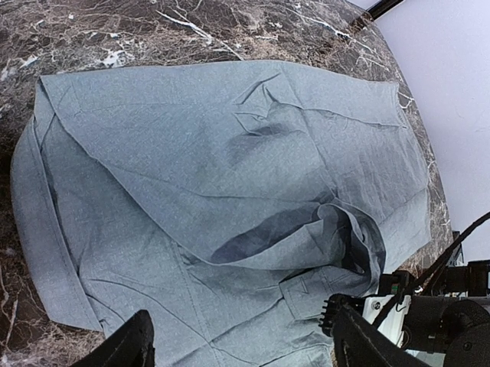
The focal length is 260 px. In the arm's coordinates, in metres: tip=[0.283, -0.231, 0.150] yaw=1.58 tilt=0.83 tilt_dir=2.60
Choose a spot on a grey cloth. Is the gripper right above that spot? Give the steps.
Grey cloth: at (215, 198)
Going straight down, the gripper lands at: (167, 286)
Error right in the image ≈ 0.041 m
Error up in the image ≈ 0.077 m
Image right, in the arm's axes = (cos(yaw), sin(yaw)) = (cos(1.58), sin(1.58)) = (-0.009, 1.000)
Image up, in the arm's axes = (-sin(yaw), cos(yaw)) = (-1.000, -0.009)
Move = error right × image right + error up × image up = 0.041 × (-0.009, 1.000) + 0.077 × (-1.000, -0.009) = (-0.077, 0.040) m
Goal = tip + move = (0.283, -0.231) + (-0.077, 0.040) = (0.206, -0.191) m
Length of the move = √((-0.077)² + 0.040²) = 0.087 m
Lined up (within 0.02 m)? 0.087 ≥ 0.02, so no
